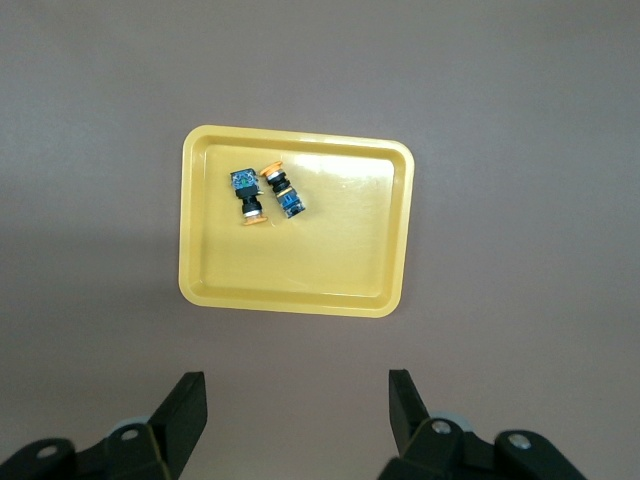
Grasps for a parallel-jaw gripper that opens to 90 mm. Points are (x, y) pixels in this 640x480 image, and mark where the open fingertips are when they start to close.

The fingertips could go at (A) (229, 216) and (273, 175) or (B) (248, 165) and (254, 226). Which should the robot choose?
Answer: B

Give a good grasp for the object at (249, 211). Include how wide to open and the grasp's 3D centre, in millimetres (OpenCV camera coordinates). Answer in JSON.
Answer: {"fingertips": [[233, 201], [268, 191]], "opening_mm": 54, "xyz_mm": [-105, -67, 576]}

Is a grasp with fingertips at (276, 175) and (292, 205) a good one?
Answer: No

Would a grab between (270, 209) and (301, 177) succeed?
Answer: Yes

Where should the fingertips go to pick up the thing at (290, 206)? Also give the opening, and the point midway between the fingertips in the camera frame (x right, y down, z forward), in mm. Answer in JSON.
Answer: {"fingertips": [[270, 198], [299, 181]], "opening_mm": 49, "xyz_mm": [-56, -76, 575]}

